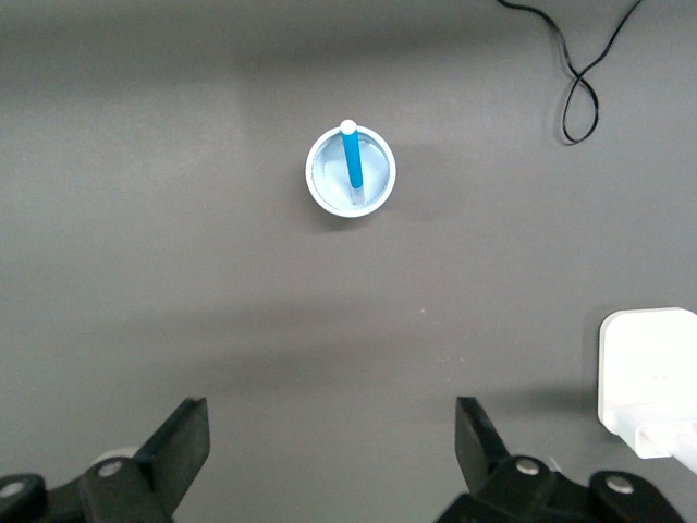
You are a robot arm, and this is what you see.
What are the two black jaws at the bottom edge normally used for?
Gripping and picking up objects.

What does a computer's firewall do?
It filters network traffic to block unwanted connections.

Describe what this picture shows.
A grey surface holds a round white object with a blue stick-like part, a white rounded-corner device on the right and a looped dark cord at the top, with black gripper jaws at the bottom edge.

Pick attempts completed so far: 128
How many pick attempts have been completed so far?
128 pick attempts.

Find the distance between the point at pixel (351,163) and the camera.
17.4 inches.

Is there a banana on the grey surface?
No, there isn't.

